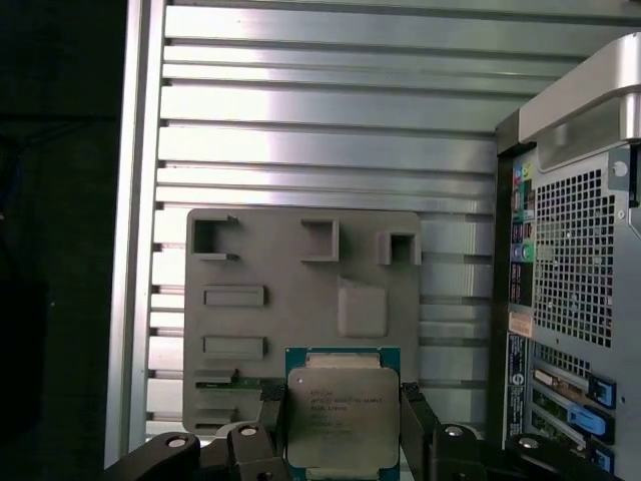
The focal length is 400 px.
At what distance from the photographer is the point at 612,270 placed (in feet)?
0.772

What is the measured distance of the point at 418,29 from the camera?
0.384m

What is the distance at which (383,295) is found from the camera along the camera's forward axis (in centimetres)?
23.3

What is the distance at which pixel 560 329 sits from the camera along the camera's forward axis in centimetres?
28.3

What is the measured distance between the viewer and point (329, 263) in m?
0.371

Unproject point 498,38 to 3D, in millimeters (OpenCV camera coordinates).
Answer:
(175, -201, 383)

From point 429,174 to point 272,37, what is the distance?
201mm

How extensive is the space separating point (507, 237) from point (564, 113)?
0.127 meters

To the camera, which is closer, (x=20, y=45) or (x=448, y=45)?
(x=448, y=45)

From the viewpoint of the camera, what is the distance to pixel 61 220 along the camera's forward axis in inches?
47.87

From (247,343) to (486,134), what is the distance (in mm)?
299

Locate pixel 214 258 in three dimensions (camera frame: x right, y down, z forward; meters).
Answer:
(-0.087, 0.011, 0.332)

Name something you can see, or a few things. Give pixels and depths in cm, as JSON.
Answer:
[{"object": "cpu", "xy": [341, 430], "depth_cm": 14.9}]

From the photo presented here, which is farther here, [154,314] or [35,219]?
[35,219]

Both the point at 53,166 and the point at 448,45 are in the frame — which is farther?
the point at 53,166

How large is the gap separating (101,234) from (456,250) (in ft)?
3.797

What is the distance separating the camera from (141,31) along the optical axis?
0.382 metres

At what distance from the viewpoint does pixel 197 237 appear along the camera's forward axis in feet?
1.124
